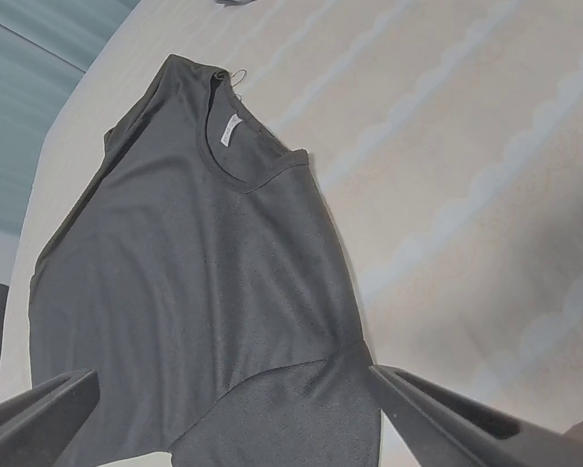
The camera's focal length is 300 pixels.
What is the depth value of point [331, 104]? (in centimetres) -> 22.6 cm
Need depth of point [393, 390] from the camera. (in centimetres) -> 8.0 cm
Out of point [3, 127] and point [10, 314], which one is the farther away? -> Point [3, 127]
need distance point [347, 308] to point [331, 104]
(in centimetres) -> 15.4 cm
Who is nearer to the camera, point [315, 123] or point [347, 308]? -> Point [347, 308]
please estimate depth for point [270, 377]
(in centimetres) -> 17.3 cm
